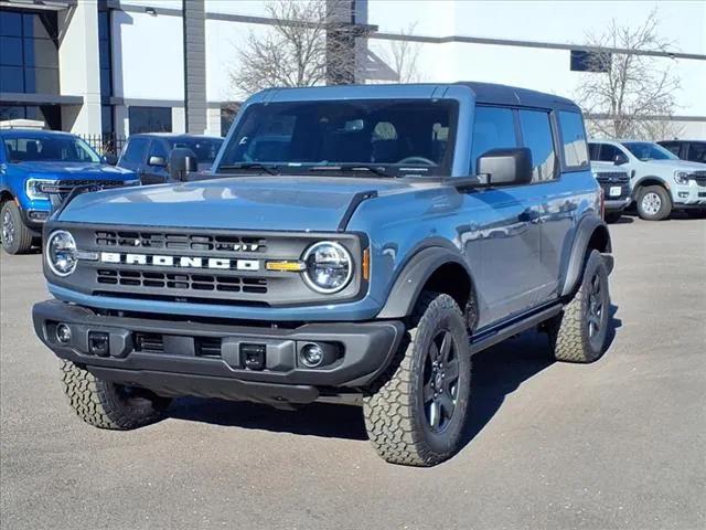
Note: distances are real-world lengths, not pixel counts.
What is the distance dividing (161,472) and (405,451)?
1279 mm

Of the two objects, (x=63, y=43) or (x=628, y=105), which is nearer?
(x=63, y=43)

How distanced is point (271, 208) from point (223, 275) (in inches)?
15.6

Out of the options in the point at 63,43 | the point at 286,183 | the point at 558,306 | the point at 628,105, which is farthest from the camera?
the point at 628,105

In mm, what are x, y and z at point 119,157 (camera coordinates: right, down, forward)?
(-4308, -1986, 18141)

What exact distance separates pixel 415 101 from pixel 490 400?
6.57 ft

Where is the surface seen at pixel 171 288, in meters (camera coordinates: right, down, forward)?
(-0.86, 0.11, 4.68)

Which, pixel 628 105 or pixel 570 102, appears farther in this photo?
pixel 628 105

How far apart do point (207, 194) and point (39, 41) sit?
32339 millimetres

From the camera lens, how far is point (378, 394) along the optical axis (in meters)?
4.77

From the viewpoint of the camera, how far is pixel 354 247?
437 centimetres

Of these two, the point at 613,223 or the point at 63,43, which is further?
the point at 63,43

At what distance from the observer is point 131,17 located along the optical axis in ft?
116

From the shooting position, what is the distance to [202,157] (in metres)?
16.4

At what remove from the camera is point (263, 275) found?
14.6ft

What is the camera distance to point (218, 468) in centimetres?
513

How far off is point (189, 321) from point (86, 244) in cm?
70

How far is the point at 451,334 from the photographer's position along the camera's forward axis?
5141 mm

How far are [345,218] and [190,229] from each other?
0.74 m

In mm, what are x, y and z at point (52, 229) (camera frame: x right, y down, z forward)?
(-1549, -185, 5062)

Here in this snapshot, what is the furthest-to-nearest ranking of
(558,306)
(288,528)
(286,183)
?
(558,306) > (286,183) > (288,528)

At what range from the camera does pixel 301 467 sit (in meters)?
5.12

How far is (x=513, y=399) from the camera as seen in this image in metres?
6.46
